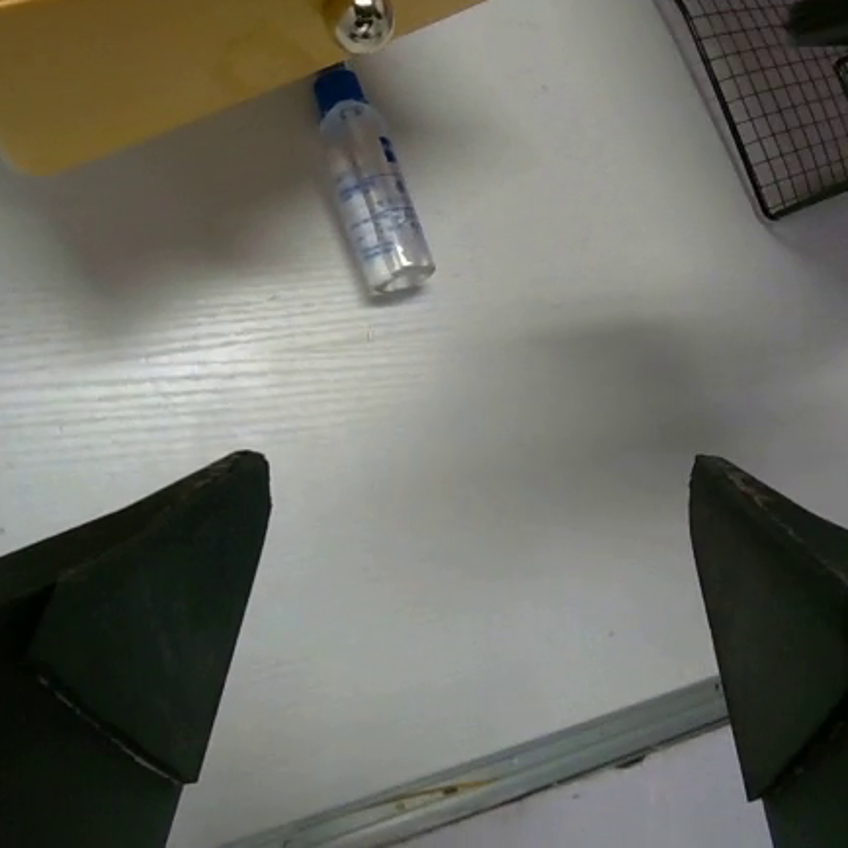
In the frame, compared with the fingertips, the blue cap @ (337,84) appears higher.
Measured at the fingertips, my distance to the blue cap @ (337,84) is 28 centimetres.
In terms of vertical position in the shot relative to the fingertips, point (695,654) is further down.
